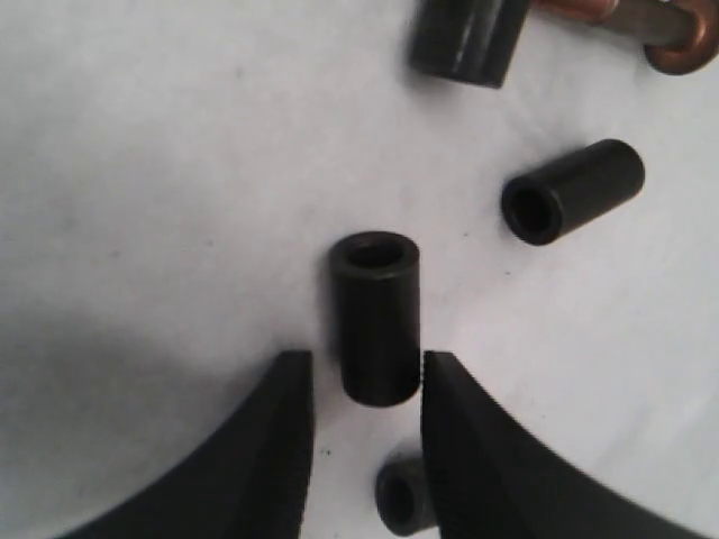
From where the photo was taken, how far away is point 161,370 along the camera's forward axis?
0.327 feet

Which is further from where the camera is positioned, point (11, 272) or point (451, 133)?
point (451, 133)

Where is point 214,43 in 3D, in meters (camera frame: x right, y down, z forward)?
(-0.022, -0.030, 0.084)

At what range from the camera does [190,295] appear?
0.320ft

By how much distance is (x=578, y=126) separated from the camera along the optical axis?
0.476 feet

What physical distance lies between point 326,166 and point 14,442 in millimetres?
69

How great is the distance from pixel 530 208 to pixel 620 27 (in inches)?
1.77

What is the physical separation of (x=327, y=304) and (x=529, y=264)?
0.068 m

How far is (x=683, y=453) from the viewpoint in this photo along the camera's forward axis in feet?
1.031

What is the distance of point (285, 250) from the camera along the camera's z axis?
4.17 inches

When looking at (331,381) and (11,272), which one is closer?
(11,272)

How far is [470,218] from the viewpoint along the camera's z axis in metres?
0.135

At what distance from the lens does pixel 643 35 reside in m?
0.133

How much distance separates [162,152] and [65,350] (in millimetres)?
35

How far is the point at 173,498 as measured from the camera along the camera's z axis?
67 millimetres

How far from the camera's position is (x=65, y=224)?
81 mm

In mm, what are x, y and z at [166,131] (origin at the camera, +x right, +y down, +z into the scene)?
(-29, -17, 85)

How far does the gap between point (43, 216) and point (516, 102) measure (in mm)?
99

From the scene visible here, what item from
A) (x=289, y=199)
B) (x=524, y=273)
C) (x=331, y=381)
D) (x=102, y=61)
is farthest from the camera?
(x=524, y=273)

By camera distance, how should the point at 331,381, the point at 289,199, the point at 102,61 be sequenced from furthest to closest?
the point at 331,381 > the point at 289,199 > the point at 102,61

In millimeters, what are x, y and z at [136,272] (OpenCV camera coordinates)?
(-36, 4, 90)

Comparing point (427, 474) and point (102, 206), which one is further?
point (427, 474)

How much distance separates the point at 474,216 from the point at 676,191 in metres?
0.098
